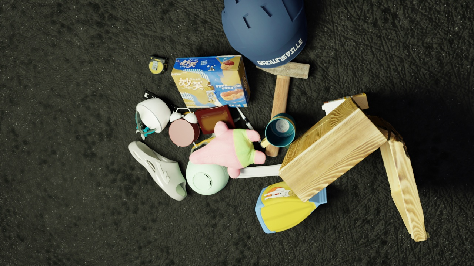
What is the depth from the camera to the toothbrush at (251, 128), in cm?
109.3
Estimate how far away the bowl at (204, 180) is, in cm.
113.2
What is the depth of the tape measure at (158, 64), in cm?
112.3
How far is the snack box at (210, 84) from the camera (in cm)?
102.7
